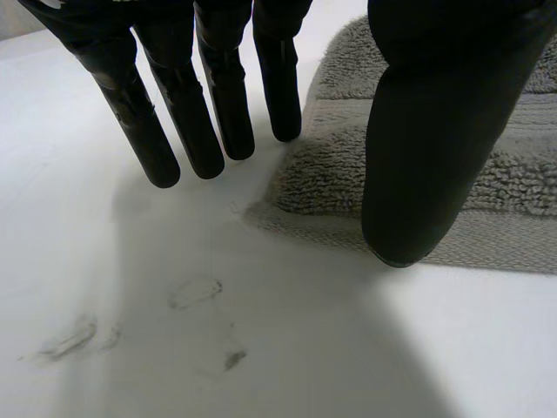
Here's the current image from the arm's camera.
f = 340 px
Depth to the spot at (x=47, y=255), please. roughly 13.7 cm
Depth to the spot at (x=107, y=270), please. roughly 12.5 cm
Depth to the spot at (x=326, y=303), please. roughly 9.9 cm
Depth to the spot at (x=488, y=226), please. roughly 10.7 cm
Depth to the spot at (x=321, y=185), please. roughly 13.4 cm
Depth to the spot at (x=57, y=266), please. roughly 13.1 cm
